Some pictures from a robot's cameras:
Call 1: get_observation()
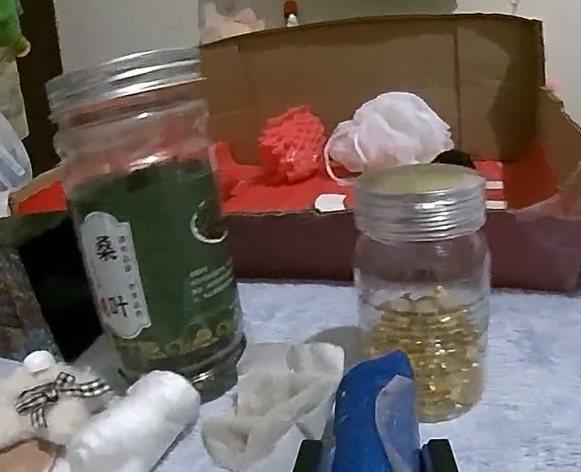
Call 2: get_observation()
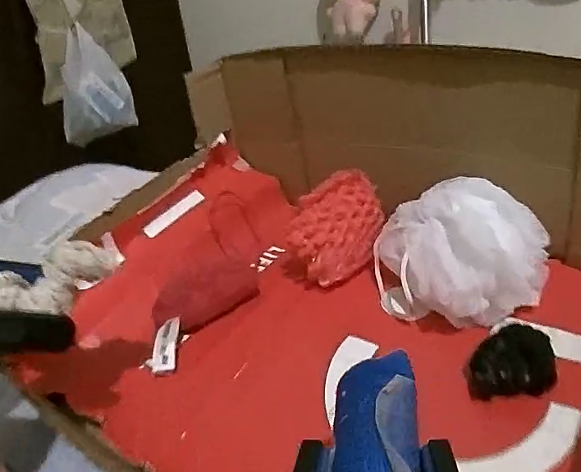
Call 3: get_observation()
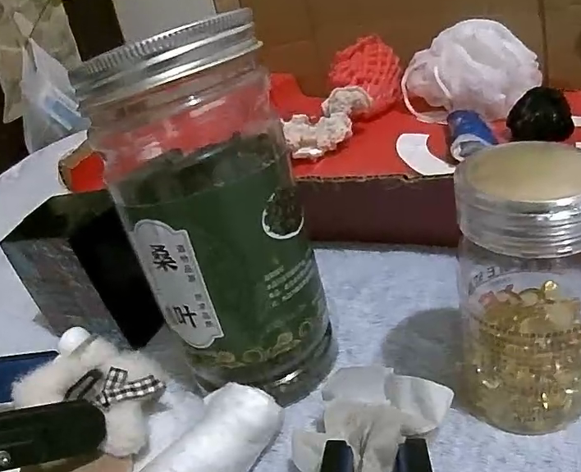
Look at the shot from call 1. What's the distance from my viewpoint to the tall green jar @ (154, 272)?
6.5 inches.
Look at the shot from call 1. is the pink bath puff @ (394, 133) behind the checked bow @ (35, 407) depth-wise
Yes.
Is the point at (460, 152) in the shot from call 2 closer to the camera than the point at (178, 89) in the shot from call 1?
No.
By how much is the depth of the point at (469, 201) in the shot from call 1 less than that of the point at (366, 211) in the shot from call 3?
3.3 inches.
